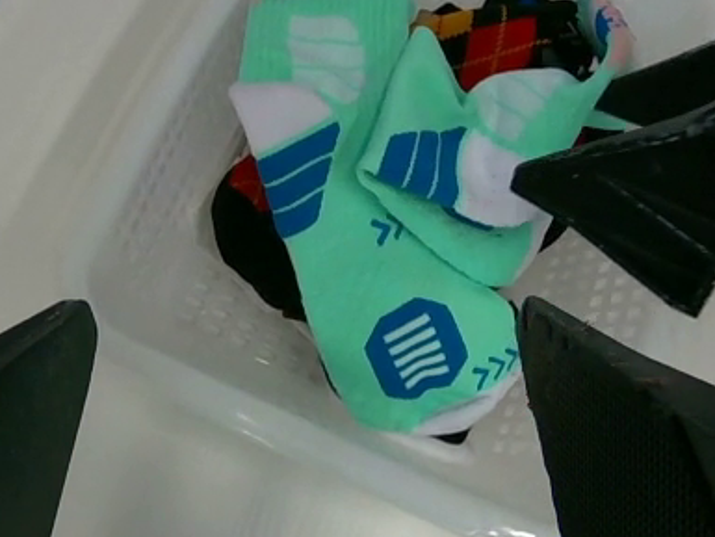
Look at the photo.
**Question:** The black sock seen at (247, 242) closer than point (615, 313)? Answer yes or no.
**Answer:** Yes

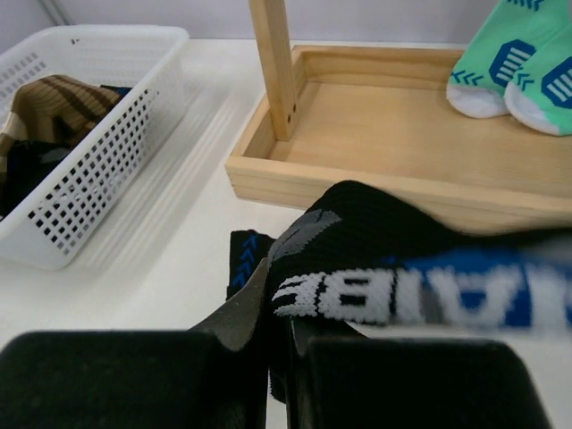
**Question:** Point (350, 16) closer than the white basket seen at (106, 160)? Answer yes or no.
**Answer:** No

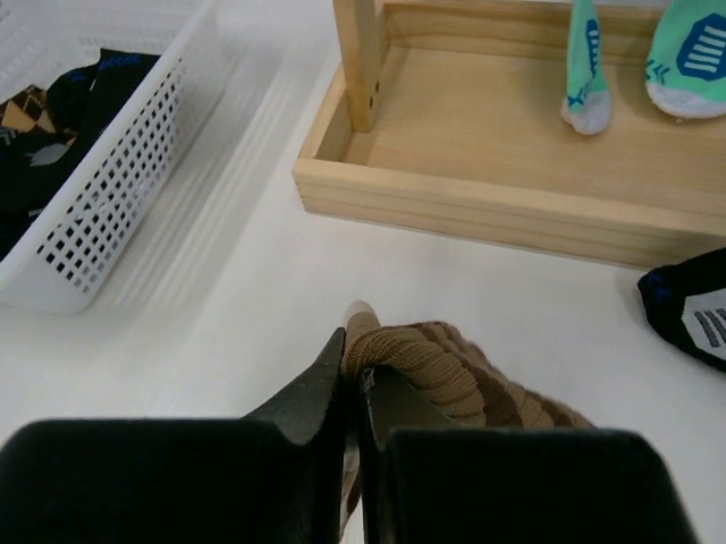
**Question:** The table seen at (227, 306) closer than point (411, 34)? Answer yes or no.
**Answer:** Yes

